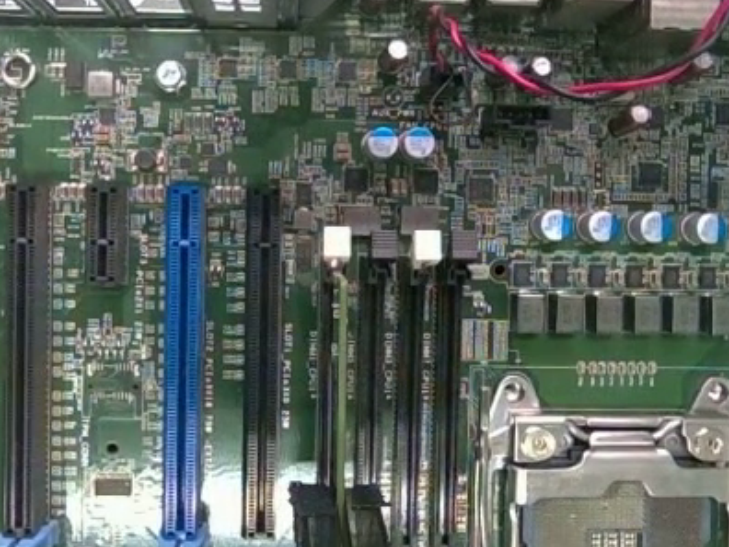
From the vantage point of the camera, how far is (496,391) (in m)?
0.199

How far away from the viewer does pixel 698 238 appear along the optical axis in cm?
19.6

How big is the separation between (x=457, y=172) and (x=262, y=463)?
0.305 feet

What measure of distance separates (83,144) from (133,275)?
3.7 cm

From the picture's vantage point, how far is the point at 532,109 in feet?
0.632

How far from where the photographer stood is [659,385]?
0.204 m

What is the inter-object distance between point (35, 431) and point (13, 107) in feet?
0.282

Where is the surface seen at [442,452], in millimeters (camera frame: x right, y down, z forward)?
(20, 47, 198)

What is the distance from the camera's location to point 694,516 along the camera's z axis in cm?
20.5

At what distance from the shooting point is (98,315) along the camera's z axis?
0.187m

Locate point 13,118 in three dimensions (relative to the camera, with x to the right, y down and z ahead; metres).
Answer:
(-0.092, -0.041, 0.182)

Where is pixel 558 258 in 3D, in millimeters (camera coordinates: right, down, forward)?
(52, -4, 199)

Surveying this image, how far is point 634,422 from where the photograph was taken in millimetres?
202

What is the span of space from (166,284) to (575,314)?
4.24 inches

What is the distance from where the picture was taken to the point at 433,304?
19.5 centimetres

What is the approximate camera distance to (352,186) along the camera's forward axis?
192mm

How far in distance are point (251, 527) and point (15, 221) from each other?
4.00 inches

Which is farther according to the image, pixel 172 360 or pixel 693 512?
pixel 693 512
